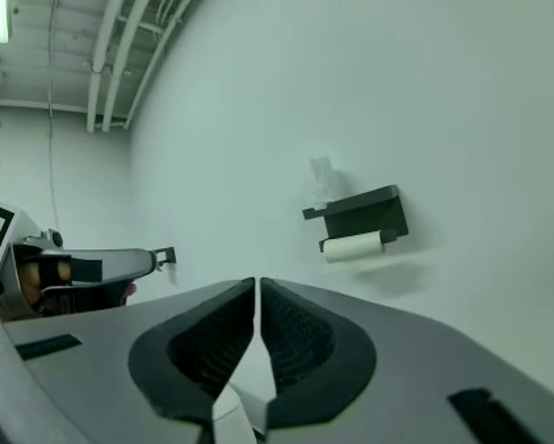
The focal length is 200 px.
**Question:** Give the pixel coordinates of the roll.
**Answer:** x=353, y=244

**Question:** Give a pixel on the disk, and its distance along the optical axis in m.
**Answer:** disk not visible

